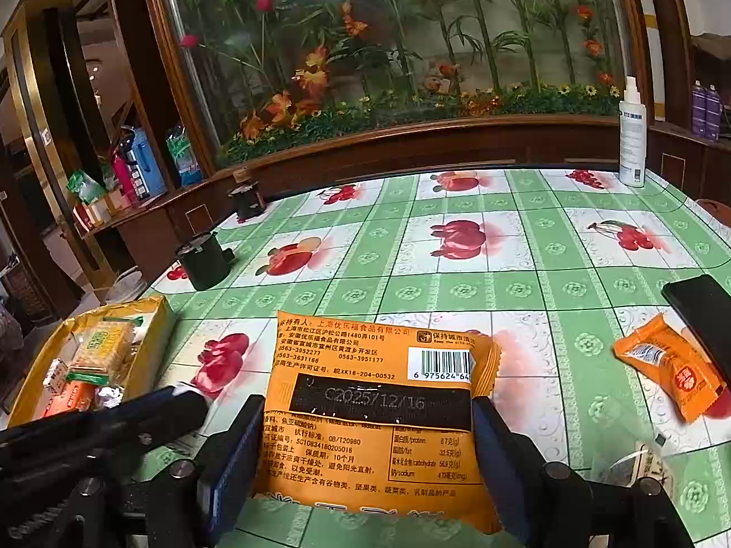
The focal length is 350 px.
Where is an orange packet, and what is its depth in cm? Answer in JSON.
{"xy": [366, 418], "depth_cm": 10.5}
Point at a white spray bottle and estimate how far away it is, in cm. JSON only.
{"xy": [634, 120], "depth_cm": 33.0}
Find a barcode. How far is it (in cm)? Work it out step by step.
Location: (432, 366)
Endpoints: (407, 363), (472, 366)
Size in the image = √((472 - 407)² + (366 - 363)²) = 65 px
Physical size ≈ 2.4 cm
Depth = focal length × physical size / size in the image = 350 × 2.4 / 65 = 12.9 cm
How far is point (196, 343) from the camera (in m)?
0.327
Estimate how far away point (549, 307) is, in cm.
25.4
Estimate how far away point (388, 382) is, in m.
0.113
